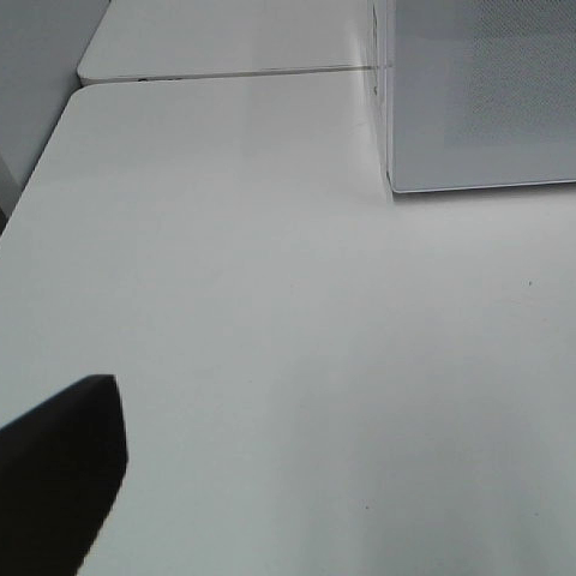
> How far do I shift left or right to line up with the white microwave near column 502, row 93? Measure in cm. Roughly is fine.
11 cm to the right
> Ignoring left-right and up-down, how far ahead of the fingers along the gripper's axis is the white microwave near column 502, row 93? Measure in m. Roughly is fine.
approx. 0.36 m
